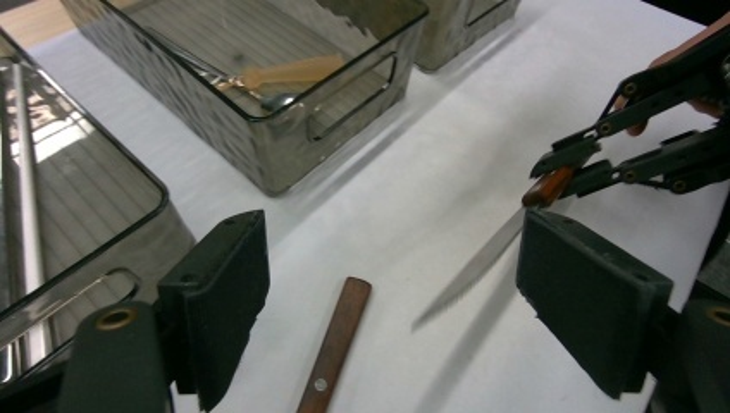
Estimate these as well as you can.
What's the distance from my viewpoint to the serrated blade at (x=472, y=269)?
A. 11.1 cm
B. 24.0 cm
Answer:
B.
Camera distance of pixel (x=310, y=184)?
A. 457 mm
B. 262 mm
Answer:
B.
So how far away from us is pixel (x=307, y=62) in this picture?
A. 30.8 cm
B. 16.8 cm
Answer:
A.
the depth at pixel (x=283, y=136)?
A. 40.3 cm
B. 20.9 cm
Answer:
B.
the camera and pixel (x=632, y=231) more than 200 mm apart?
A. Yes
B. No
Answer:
A.
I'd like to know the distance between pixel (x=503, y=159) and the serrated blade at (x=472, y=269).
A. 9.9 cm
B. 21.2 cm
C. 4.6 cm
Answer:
A.
